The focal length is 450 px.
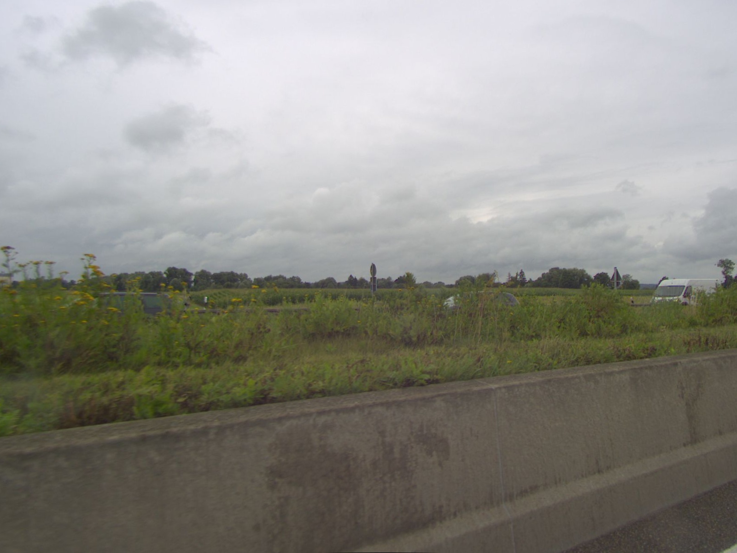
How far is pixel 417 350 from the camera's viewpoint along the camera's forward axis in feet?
11.9

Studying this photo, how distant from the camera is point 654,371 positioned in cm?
325

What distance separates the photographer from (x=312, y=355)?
3.62 metres

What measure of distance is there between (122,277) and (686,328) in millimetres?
6149

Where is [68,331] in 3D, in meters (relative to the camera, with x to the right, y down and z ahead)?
(-1.99, 0.35, 3.10)

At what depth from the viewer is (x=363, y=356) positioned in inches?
144

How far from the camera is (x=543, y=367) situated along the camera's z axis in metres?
2.96

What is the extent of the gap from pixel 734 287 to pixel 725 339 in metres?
4.39

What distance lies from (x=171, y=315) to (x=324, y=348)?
1291 millimetres

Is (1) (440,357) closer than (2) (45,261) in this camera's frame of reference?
Yes

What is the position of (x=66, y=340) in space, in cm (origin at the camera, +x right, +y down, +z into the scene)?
(-196, 40, 302)

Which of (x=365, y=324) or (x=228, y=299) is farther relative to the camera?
(x=365, y=324)

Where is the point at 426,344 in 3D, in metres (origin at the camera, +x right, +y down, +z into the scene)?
(0.52, 0.58, 4.00)

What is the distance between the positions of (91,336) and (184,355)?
0.64 m

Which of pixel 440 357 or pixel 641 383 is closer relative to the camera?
pixel 440 357

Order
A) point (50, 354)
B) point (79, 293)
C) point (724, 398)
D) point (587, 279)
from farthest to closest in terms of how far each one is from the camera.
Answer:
point (587, 279)
point (724, 398)
point (79, 293)
point (50, 354)

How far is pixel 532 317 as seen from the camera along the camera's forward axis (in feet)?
17.6

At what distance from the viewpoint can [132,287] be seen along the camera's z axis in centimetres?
372

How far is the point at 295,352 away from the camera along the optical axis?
151 inches

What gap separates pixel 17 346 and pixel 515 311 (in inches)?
191

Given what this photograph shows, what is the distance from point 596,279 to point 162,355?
17.9 ft

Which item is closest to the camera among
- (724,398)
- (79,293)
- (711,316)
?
(79,293)

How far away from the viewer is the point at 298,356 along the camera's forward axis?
351cm
